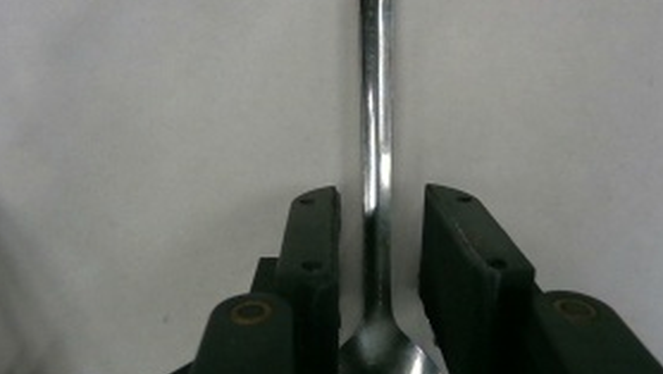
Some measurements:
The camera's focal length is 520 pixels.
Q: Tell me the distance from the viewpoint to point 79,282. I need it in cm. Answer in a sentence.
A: From the lens, point 79,282 is about 11.0 cm away.
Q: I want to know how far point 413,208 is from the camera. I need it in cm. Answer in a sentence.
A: Measured from the camera, point 413,208 is 11.3 cm away.
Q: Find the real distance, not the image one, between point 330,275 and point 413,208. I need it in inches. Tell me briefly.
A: Straight-line distance, point 330,275 to point 413,208: 1.8 in.
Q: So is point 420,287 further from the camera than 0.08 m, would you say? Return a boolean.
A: True
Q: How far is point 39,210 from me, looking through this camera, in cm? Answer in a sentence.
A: The camera is separated from point 39,210 by 11.0 cm.
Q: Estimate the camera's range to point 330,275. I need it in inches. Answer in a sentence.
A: The distance from the camera to point 330,275 is 2.8 in.
